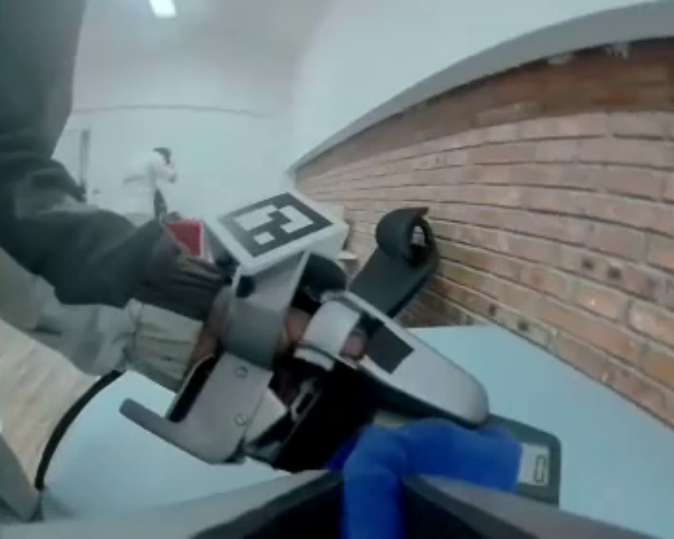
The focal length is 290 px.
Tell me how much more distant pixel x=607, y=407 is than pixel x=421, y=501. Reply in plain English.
by 24.9 centimetres
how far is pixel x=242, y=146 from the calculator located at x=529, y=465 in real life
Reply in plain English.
Looks like 408.4 centimetres.
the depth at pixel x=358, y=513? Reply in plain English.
Around 7.9 centimetres.
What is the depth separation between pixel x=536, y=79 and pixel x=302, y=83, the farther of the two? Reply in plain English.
Looks like 237.9 centimetres.
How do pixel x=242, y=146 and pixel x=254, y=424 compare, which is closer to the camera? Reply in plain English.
Pixel x=254, y=424 sits closer.
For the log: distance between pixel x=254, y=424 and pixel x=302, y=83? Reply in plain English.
Approximately 353.9 centimetres.
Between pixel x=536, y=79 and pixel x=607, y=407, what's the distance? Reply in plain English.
Around 77.1 centimetres.
